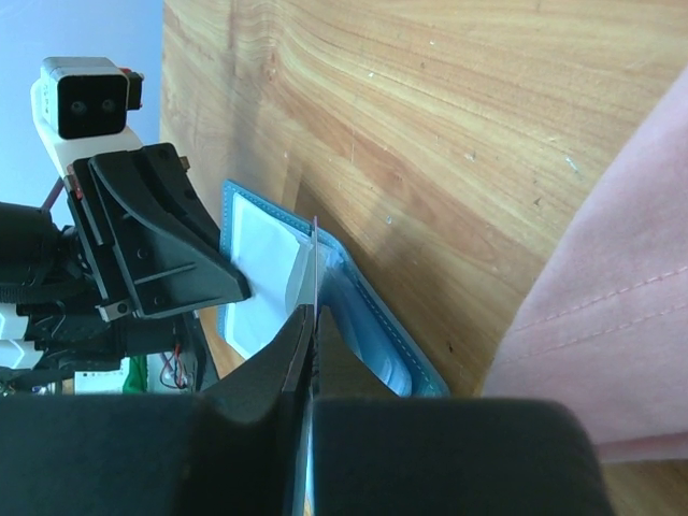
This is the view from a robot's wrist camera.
### From the camera, how far is the point at (589, 449)?
Roughly 33mm.

### From the camera, how far is the point at (146, 389)?
Roughly 921mm.

### From the camera, how far is the point at (96, 206)?
Roughly 259mm.

### From the camera, how far is the point at (629, 163)?
Roughly 85mm.

### From the camera, how far is the point at (479, 251)?
Roughly 133mm.

### From the camera, how far is the point at (53, 174)?
Roughly 667mm.

### Estimate depth: the point at (479, 60).
Somewhere near 129mm.

### How distant is the point at (53, 174) from the point at (479, 251)?
About 720mm.

